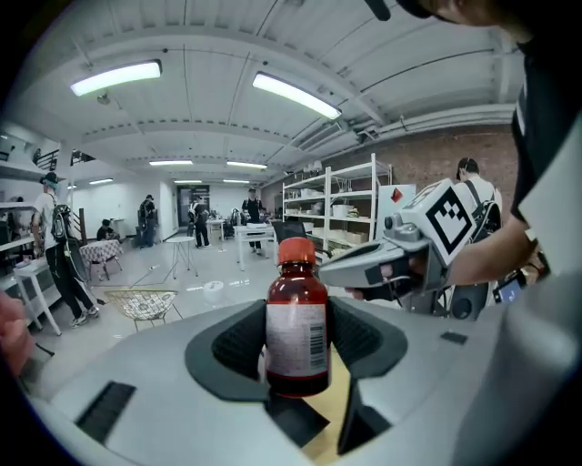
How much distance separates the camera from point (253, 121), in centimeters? It's 222.5 cm away.
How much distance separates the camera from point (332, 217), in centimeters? It's 262.1 cm away.
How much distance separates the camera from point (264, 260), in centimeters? It's 302.9 cm away.
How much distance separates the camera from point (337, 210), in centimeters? It's 245.9 cm away.
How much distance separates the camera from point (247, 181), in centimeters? It's 558.6 cm away.
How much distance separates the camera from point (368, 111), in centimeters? It's 154.2 cm away.
